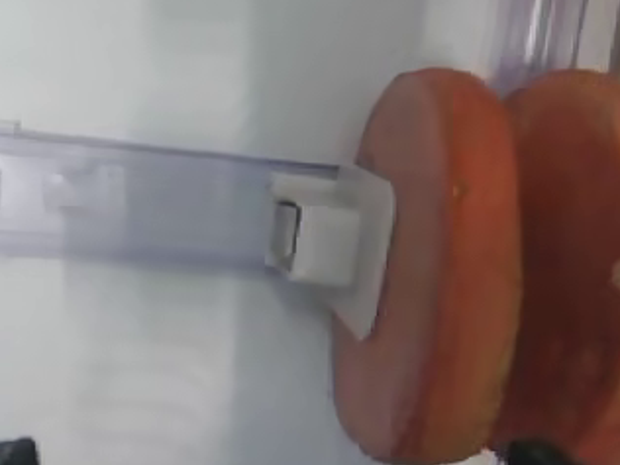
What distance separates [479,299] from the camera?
18.7cm

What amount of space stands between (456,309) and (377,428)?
0.043 metres

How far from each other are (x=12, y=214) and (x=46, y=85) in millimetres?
37

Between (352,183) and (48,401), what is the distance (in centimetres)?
11.0

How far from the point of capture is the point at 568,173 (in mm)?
222

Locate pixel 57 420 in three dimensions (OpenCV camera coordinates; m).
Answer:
(-0.074, 0.056, 0.280)

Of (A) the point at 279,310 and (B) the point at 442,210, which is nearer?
(B) the point at 442,210

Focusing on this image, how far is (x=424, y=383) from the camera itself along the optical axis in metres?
0.194

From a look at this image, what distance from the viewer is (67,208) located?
0.875ft

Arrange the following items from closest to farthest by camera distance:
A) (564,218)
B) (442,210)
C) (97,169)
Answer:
(442,210) → (564,218) → (97,169)

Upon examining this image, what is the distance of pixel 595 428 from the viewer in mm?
207

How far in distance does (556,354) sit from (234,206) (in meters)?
0.101

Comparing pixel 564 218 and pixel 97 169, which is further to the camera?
pixel 97 169

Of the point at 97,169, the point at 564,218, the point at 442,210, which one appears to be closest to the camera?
the point at 442,210

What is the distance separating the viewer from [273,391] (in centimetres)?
29.0

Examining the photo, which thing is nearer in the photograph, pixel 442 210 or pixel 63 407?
pixel 442 210

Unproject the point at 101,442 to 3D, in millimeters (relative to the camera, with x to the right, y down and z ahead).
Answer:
(-63, 63, 284)

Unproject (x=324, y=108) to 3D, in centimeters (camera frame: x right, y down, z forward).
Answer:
(0.4, -3.5, 27.4)

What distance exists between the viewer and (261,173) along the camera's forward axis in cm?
27.4

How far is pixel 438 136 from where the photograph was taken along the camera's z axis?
20.0 centimetres

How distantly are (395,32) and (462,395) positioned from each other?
0.395 ft

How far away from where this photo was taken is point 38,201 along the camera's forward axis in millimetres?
265

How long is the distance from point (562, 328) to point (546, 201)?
0.031 metres
